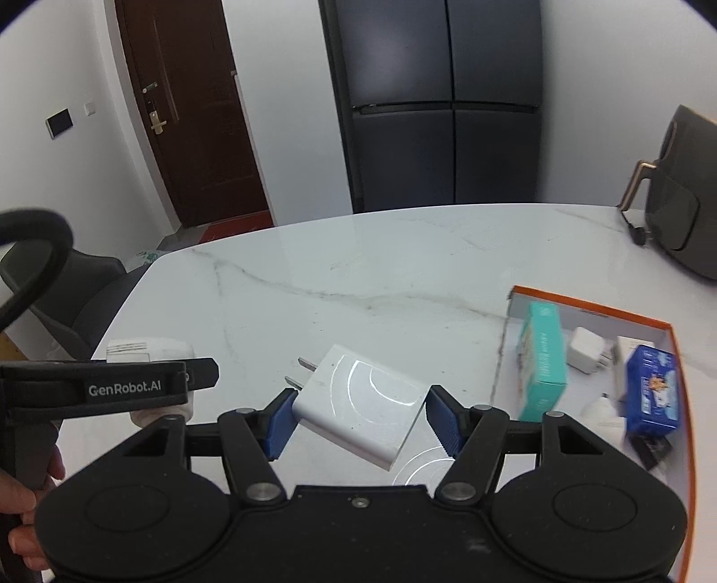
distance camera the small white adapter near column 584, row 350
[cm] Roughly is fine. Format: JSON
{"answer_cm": 30}
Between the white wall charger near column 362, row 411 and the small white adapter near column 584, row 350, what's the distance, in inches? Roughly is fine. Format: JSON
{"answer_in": 12}
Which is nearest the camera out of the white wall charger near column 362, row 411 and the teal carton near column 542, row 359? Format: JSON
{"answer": "white wall charger"}
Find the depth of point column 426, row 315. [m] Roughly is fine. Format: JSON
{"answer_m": 0.41}
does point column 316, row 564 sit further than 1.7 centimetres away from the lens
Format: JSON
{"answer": true}
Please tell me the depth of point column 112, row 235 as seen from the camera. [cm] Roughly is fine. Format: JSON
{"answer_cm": 158}
